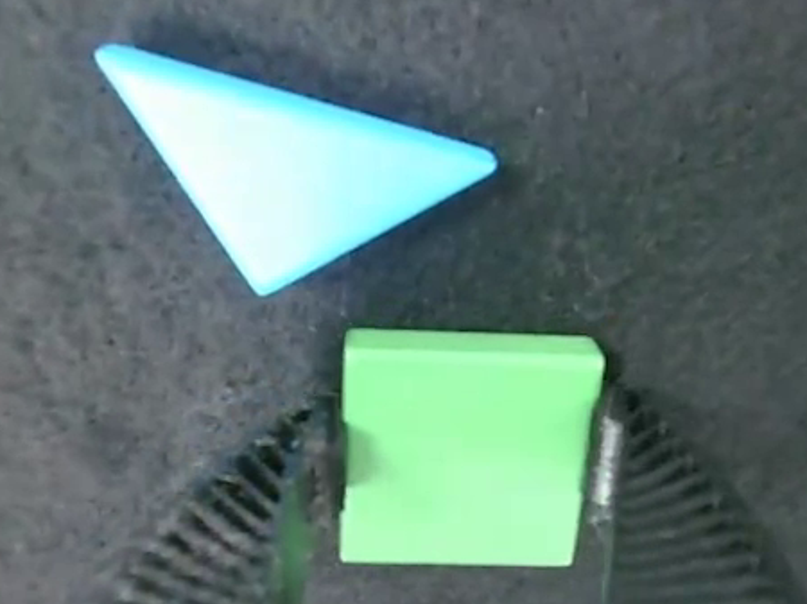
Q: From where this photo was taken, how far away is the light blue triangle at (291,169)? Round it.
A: ~10 cm
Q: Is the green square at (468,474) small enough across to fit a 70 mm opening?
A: yes
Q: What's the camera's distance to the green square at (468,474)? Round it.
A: ~11 cm
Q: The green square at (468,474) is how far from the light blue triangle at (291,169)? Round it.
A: ~5 cm
